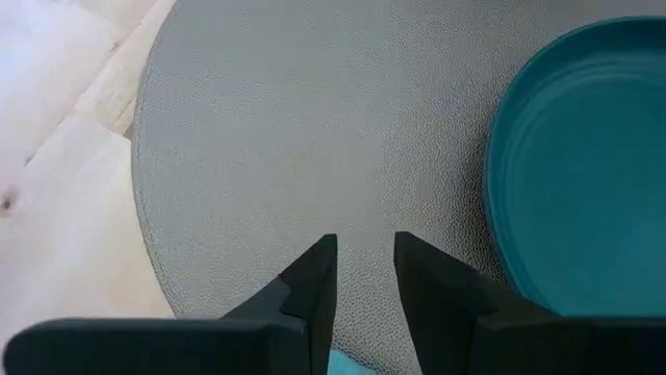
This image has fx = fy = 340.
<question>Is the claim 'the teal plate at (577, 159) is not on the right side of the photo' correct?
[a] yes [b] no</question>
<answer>b</answer>
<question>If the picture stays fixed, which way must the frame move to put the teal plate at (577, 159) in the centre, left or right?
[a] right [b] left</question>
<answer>a</answer>
